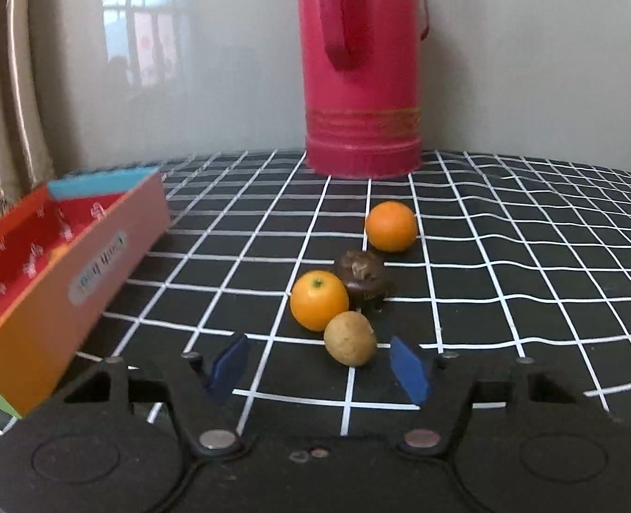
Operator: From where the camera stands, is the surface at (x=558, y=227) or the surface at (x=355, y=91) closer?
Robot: The surface at (x=558, y=227) sits closer.
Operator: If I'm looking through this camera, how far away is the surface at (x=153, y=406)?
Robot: About 14.1 cm.
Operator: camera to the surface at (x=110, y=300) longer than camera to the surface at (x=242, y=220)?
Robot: no
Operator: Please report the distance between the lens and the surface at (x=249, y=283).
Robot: Around 22.6 cm.
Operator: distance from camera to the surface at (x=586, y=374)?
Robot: 13.3 cm from the camera.
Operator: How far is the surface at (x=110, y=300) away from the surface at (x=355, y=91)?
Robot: Straight line: 29.3 cm.
